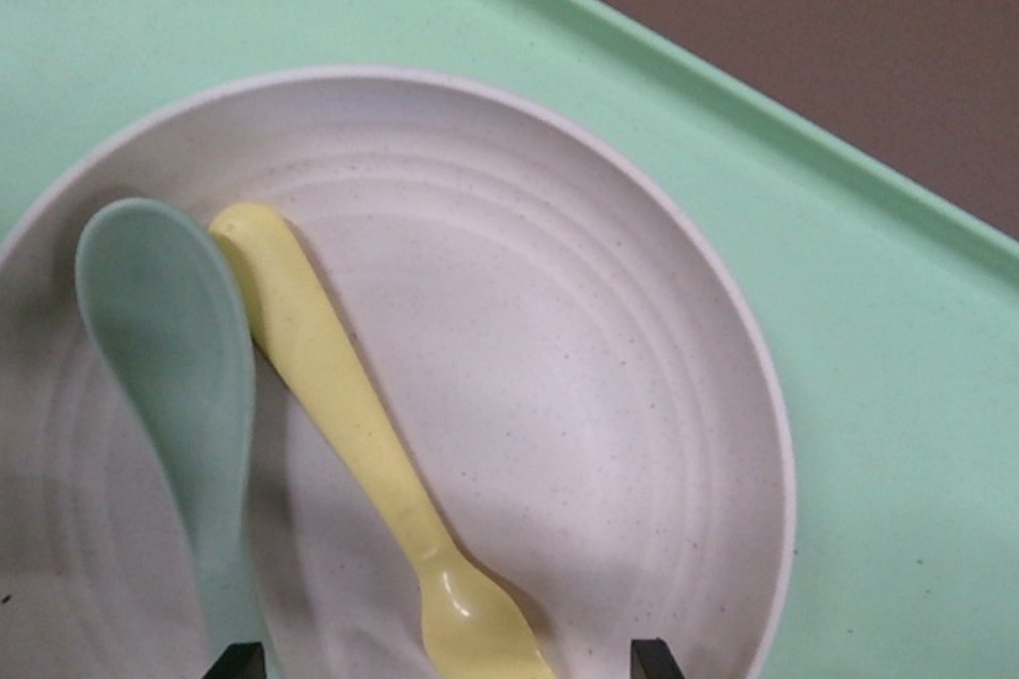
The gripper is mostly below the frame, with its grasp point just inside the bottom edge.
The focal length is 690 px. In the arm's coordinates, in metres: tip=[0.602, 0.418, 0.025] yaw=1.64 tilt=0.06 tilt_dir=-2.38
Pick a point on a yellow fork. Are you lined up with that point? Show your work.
Yellow fork: pixel (369, 449)
Where the gripper would land: (453, 654)
Offset right in the image ≈ -0.020 m
Offset up in the image ≈ 0.050 m
Image right, in the arm's axes = (cos(yaw), sin(yaw)) = (cos(1.64), sin(1.64)) = (-0.069, 0.998)
Image up, in the arm's axes = (-sin(yaw), cos(yaw)) = (-0.998, -0.069)
Move = offset right × image right + offset up × image up = -0.020 × (-0.069, 0.998) + 0.050 × (-0.998, -0.069) = (-0.049, -0.023) m
Target = tip + move = (0.602, 0.418) + (-0.049, -0.023) = (0.553, 0.395) m
Length of the move = √((-0.049)² + (-0.023)²) = 0.054 m
Lined up (within 0.02 m)? 0.054 ≥ 0.02, so no
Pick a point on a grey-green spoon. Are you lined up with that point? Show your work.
Grey-green spoon: pixel (170, 379)
Where the gripper would land: (453, 654)
Offset right in the image ≈ -0.064 m
Offset up in the image ≈ 0.069 m
Image right, in the arm's axes = (cos(yaw), sin(yaw)) = (cos(1.64), sin(1.64)) = (-0.069, 0.998)
Image up, in the arm's axes = (-sin(yaw), cos(yaw)) = (-0.998, -0.069)
Move = offset right × image right + offset up × image up = -0.064 × (-0.069, 0.998) + 0.069 × (-0.998, -0.069) = (-0.064, -0.069) m
Target = tip + move = (0.602, 0.418) + (-0.064, -0.069) = (0.538, 0.349) m
Length of the move = √((-0.064)² + (-0.069)²) = 0.094 m
Lined up (within 0.02 m)? 0.094 ≥ 0.02, so no
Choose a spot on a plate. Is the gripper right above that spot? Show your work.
Plate: pixel (635, 379)
Where the gripper would land: (453, 654)
Offset right in the image ≈ 0.047 m
Offset up in the image ≈ 0.067 m
Image right, in the arm's axes = (cos(yaw), sin(yaw)) = (cos(1.64), sin(1.64)) = (-0.069, 0.998)
Image up, in the arm's axes = (-sin(yaw), cos(yaw)) = (-0.998, -0.069)
Move = offset right × image right + offset up × image up = 0.047 × (-0.069, 0.998) + 0.067 × (-0.998, -0.069) = (-0.070, 0.042) m
Target = tip + move = (0.602, 0.418) + (-0.070, 0.042) = (0.532, 0.460) m
Length of the move = √((-0.070)² + 0.042²) = 0.082 m
Lined up (within 0.02 m)? 0.082 ≥ 0.02, so no
